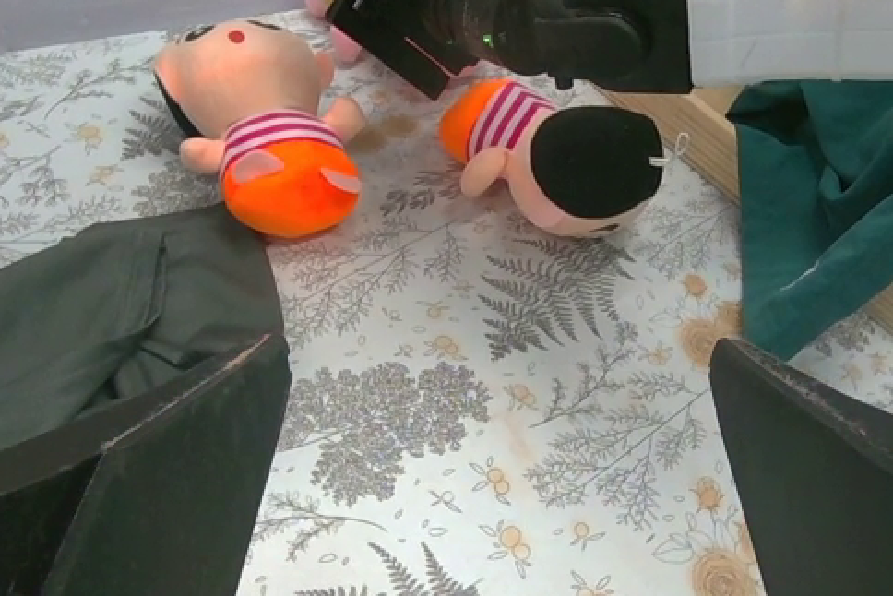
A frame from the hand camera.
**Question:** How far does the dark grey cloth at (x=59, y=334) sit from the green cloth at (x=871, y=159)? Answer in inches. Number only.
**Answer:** 21.4

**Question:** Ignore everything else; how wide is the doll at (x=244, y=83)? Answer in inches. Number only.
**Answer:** 4.6

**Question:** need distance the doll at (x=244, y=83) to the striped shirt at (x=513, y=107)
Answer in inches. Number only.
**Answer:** 7.4

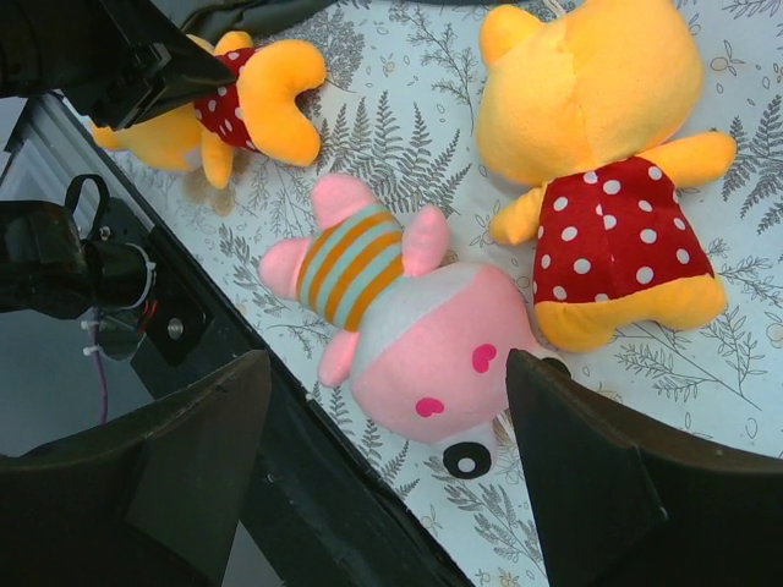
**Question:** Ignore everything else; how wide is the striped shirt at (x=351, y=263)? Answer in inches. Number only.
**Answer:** 3.2

